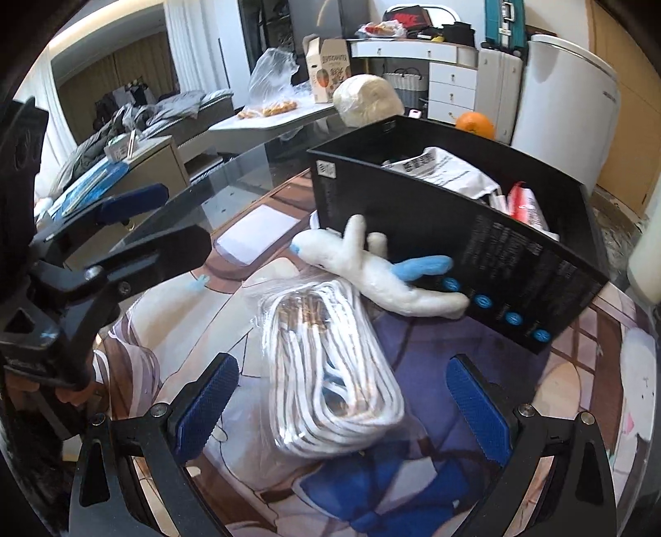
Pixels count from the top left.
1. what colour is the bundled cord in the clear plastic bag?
White
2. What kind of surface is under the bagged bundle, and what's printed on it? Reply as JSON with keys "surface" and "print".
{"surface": "tabletop", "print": "anime-style artwork"}
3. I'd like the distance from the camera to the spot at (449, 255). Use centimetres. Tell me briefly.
The camera is 12.3 cm from the spot at (449, 255).
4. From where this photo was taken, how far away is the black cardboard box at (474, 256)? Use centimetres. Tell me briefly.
The black cardboard box at (474, 256) sits about 11.2 cm away.
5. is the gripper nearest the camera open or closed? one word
Open
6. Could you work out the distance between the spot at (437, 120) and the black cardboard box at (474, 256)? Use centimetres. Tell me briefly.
I get 197.2 cm.
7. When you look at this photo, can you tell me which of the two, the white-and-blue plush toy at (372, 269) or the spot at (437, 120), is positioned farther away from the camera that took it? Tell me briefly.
I'd go with the spot at (437, 120).
